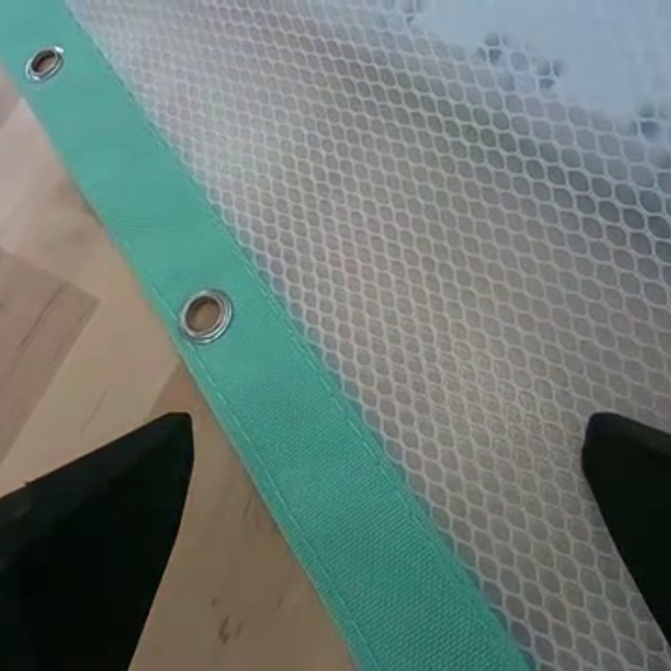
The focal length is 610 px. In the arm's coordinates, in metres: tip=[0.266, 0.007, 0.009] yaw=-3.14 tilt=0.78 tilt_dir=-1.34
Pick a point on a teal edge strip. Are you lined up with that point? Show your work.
Teal edge strip: pixel (414, 617)
Going straight down, the gripper lands at: (394, 472)
Gap right in the image: about 0.003 m
Gap up in the image: about -0.029 m
Image right, in the arm's axes = (cos(yaw), sin(yaw)) = (cos(-3.14), sin(-3.14)) = (-1.000, -0.002)
Image up, in the arm's axes = (-sin(yaw), cos(yaw)) = (0.002, -1.000)
Move = gap right * image right + gap up * image up = 0.003 * (-1.000, -0.002) + (-0.029) * (0.002, -1.000) = (-0.003, 0.029) m
New position = tip + move = (0.266, 0.007) + (-0.003, 0.029) = (0.263, 0.036) m
Length of the move = sqrt((-0.003)^2 + 0.029^2) = 0.029 m
Lined up (within 0.02 m)? 0.029 >= 0.02, so no
